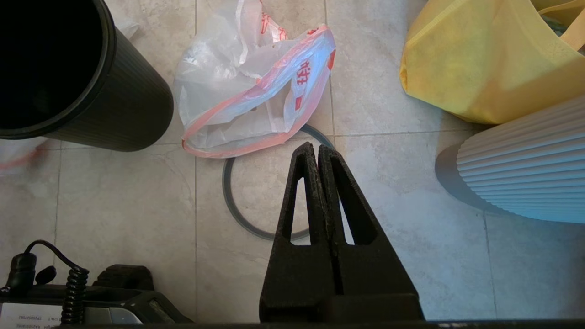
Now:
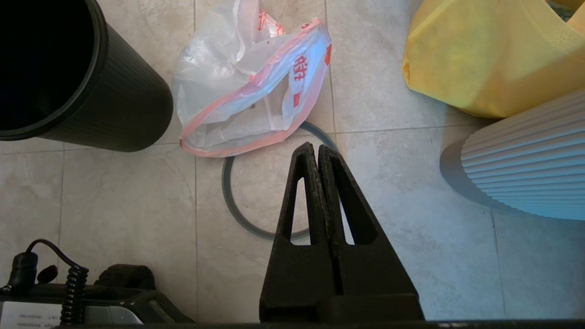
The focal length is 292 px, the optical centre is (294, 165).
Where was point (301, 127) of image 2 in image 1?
[302, 129]
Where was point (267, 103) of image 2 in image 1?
[268, 105]
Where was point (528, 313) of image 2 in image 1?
[517, 311]
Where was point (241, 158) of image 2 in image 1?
[241, 160]
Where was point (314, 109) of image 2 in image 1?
[314, 113]
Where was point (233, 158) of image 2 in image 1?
[233, 159]
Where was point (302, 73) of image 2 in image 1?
[305, 77]
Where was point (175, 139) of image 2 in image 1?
[176, 140]
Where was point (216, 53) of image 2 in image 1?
[219, 55]
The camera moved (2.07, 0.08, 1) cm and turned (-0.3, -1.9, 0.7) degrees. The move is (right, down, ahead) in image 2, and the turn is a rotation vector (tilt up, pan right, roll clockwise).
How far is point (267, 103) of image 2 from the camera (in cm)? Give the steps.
In image 1: (268, 105)
Lens distortion: small
Corrected for the turn = (268, 105) rotated by (0.3, 1.9, -0.7) degrees = (277, 104)
Disparity in x = 277 - 267 = 10 px
Pixels from centre = 277 - 294 = -17 px
Depth = (focal length × move right - pixels from centre × move ahead) / disparity = (292 × 2.07 - (-17) × 1) / 10 = (604.44 - (-17)) / 10 = 621.44 / 10 = 62.1 cm
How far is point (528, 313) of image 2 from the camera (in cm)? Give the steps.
In image 1: (517, 311)
Lens distortion: small
Corrected for the turn = (517, 311) rotated by (0.3, 1.9, -0.7) degrees = (534, 310)
Disparity in x = 534 - 528 = 6 px, too small to triangulate
Depth ≈ 56.5 cm
